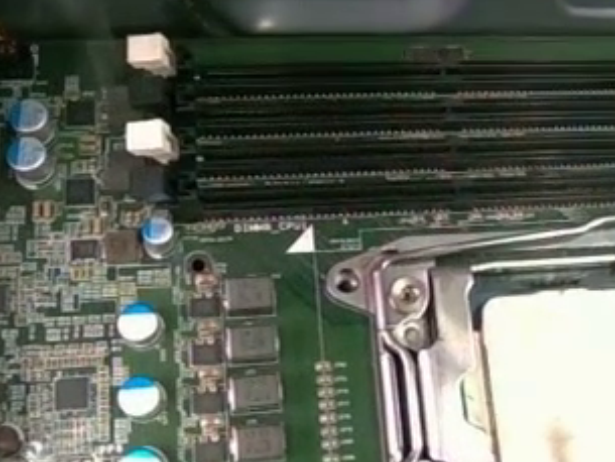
<question>So is point (347, 47) further from the camera than 10 cm, would you say? True or false?</question>
<answer>true</answer>
<question>So is the cpu at pixel (573, 390) further from the camera than 39 cm, would you say? True or false?</question>
<answer>false</answer>
<question>So is point (103, 456) further from the camera than 7 cm, would you say? True or false?</question>
<answer>true</answer>
<question>So is point (277, 148) further from the camera than 9 cm, would you say? True or false?</question>
<answer>true</answer>
<question>So is point (416, 350) further from the camera than 10 cm, would you say? True or false?</question>
<answer>true</answer>
<question>So is point (347, 273) further from the camera than 40 cm, would you say? True or false?</question>
<answer>false</answer>
<question>Range to point (599, 237)?</question>
<answer>approximately 19 cm</answer>
